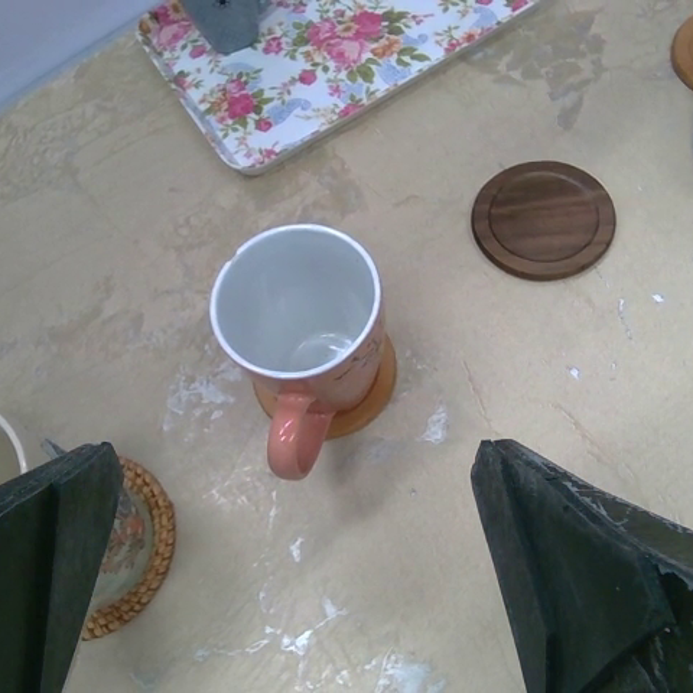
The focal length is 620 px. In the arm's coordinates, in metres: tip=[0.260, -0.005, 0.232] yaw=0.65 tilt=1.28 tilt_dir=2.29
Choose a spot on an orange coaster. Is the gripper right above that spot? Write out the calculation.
Orange coaster: at (358, 417)
Going straight down, the gripper lands at: (392, 564)
Gap right in the image ≈ -0.016 m
Gap up in the image ≈ 0.083 m
Image right, in the arm's axes = (cos(yaw), sin(yaw)) = (cos(0.65), sin(0.65)) = (0.796, 0.605)
Image up, in the arm's axes = (-sin(yaw), cos(yaw)) = (-0.605, 0.796)
Move = gap right · image right + gap up · image up = -0.016 · (0.796, 0.605) + 0.083 · (-0.605, 0.796) = (-0.063, 0.056) m
New position = tip + move = (0.260, -0.005) + (-0.063, 0.056) = (0.197, 0.051) m
Distance to move = √((-0.063)² + 0.056²) = 0.084 m
Lined up (within 0.02 m)? 0.084 ≥ 0.02, so no
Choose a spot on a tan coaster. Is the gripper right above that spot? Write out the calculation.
Tan coaster: at (166, 530)
Going straight down, the gripper lands at: (392, 564)
Gap right in the image ≈ -0.131 m
Gap up in the image ≈ 0.021 m
Image right, in the arm's axes = (cos(yaw), sin(yaw)) = (cos(0.65), sin(0.65)) = (0.796, 0.605)
Image up, in the arm's axes = (-sin(yaw), cos(yaw)) = (-0.605, 0.796)
Move = gap right · image right + gap up · image up = -0.131 · (0.796, 0.605) + 0.021 · (-0.605, 0.796) = (-0.117, -0.063) m
New position = tip + move = (0.260, -0.005) + (-0.117, -0.063) = (0.143, -0.068) m
Distance to move = √((-0.117)² + (-0.063)²) = 0.133 m
Lined up (within 0.02 m)? 0.133 ≥ 0.02, so no
